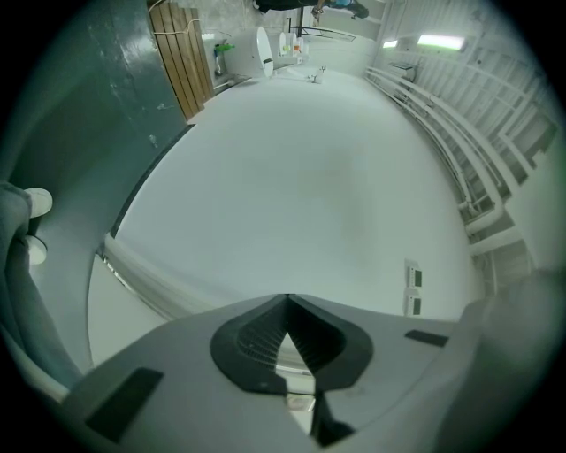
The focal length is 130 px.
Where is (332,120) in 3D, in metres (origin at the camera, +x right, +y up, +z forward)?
(0.355, 0.797, 0.801)

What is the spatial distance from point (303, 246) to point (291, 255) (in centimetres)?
5.3

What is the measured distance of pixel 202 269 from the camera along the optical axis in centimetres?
40.9

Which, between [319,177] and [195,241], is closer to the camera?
[195,241]

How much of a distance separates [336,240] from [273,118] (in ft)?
3.008

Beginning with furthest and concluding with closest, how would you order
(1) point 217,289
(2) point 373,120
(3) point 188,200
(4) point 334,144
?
(2) point 373,120, (4) point 334,144, (3) point 188,200, (1) point 217,289

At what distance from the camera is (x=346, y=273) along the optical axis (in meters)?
0.418

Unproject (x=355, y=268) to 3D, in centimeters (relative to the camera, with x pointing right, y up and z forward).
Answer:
(24.9, -14.3, 42.5)

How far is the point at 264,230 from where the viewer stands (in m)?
0.469

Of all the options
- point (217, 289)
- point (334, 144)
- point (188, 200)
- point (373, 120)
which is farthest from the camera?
point (373, 120)

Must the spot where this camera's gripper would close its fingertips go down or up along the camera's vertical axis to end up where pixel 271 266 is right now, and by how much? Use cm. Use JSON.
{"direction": "down", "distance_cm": 7.3}

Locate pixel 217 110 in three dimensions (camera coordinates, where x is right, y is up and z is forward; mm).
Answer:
(-589, 1038, 871)

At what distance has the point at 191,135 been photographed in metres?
0.715

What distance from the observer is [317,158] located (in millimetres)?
620

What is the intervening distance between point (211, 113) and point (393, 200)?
1.461m

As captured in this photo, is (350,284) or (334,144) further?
(334,144)

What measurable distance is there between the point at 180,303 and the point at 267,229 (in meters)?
0.406

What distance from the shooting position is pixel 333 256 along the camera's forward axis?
1.444ft

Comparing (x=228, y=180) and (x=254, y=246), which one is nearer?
(x=254, y=246)

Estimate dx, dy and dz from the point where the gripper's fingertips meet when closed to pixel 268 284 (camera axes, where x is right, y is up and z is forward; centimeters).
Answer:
(-5.8, -12.6, 29.1)

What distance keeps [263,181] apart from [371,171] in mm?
571

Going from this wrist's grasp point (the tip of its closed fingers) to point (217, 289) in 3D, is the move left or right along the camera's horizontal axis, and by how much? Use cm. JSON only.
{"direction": "left", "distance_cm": 22.7}

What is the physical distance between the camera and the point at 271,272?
0.416 m

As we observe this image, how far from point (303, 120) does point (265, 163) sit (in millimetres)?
524

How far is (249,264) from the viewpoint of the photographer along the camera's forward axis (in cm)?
42.3

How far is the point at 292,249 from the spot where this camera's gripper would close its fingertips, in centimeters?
33.7

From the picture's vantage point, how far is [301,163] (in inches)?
23.70
